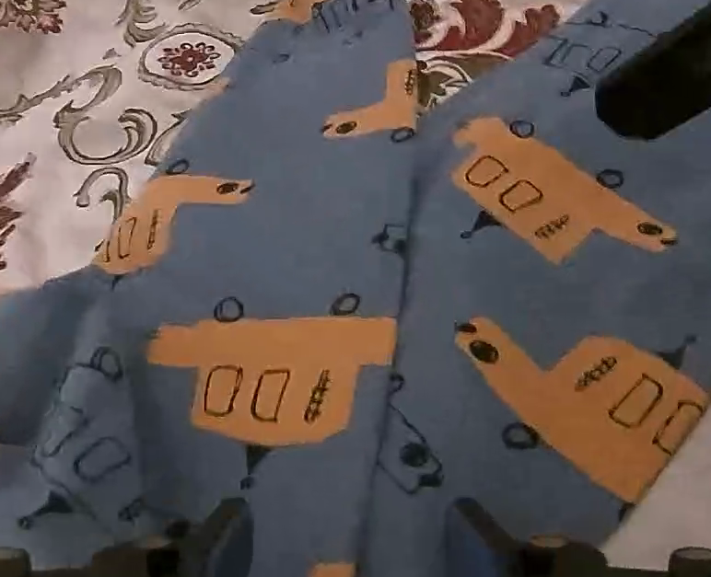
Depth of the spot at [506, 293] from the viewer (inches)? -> approx. 8.1 in
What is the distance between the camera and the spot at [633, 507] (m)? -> approx. 0.159 m
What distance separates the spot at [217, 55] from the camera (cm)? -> approx. 39.6 cm
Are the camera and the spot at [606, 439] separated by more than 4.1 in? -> yes
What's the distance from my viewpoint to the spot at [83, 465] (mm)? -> approx. 167 mm
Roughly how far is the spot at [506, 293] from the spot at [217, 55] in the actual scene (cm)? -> approx. 27.1 cm
